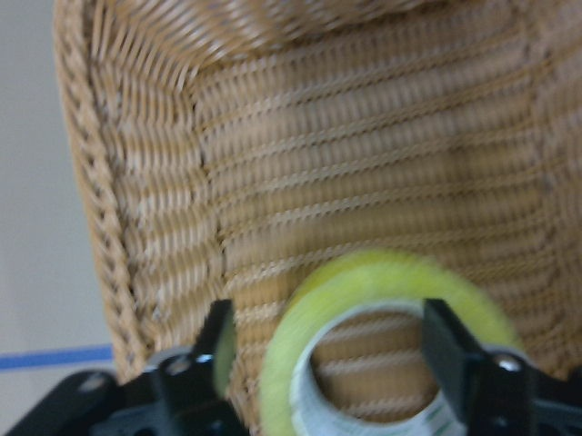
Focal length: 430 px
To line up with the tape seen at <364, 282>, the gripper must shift right.
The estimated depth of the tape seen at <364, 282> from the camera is 165 millimeters.
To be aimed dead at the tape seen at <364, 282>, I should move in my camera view up.
